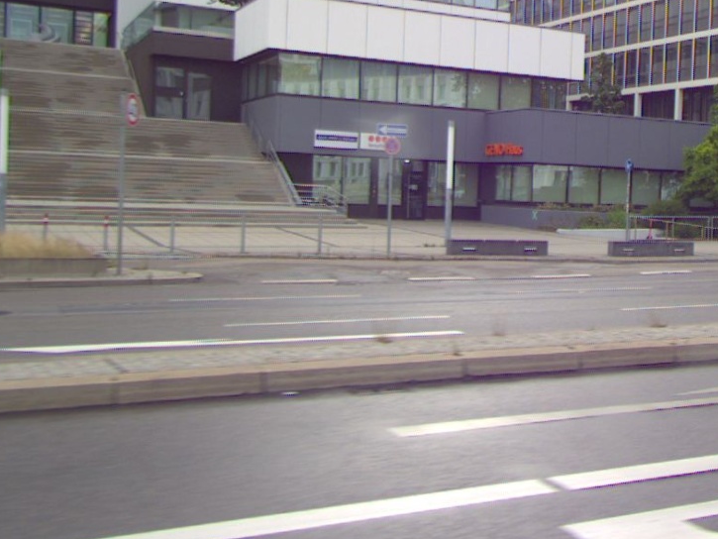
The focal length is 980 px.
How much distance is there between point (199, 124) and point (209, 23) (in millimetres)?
5594

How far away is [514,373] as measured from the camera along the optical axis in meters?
8.60

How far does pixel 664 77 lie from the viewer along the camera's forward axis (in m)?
69.2

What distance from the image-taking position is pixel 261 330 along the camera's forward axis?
1190cm

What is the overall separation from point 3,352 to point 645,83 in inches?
2704

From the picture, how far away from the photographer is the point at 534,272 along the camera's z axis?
834 inches

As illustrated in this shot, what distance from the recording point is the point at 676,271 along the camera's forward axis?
816 inches

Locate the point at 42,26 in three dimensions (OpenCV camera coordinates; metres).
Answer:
(-18.43, -13.98, 61.36)

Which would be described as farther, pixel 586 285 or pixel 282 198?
pixel 282 198

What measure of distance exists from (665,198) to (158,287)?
30425 millimetres

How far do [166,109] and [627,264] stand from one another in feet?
115

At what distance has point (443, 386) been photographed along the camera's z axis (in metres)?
8.20

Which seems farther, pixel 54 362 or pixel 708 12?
pixel 708 12

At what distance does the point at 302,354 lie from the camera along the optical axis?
886 centimetres

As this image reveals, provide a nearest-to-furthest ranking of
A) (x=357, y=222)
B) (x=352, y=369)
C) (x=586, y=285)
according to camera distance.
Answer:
(x=352, y=369) → (x=586, y=285) → (x=357, y=222)

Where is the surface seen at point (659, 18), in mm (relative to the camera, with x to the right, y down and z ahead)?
(22347, -18086, 69680)

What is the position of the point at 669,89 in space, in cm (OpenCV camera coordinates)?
(2274, -1260, 6837)

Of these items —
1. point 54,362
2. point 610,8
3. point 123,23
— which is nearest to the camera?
point 54,362

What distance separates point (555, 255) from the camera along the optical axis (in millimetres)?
25216

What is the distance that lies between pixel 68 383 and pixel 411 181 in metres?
46.1

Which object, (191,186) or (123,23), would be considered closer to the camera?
(191,186)

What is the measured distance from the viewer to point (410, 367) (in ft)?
27.0

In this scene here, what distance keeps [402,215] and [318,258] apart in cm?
2083
